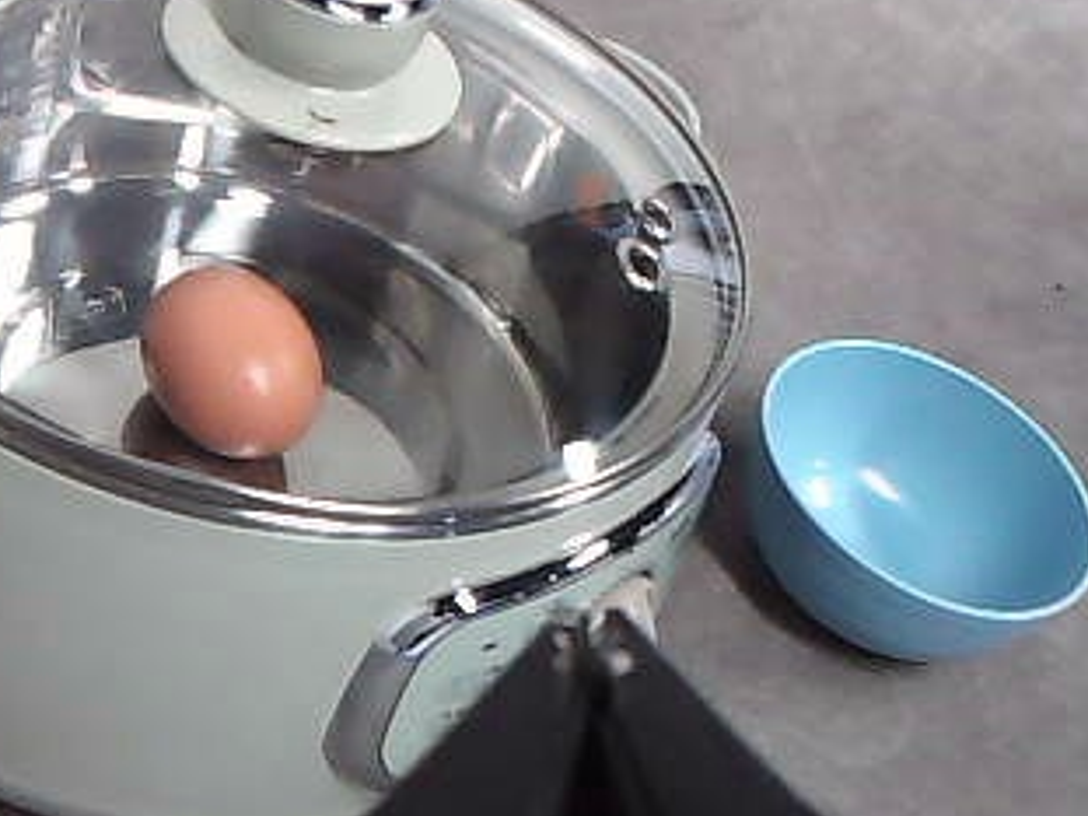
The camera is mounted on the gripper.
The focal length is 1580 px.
Nearer to camera: the egg near column 232, row 358, or the blue bowl near column 925, row 516?
Answer:
the egg
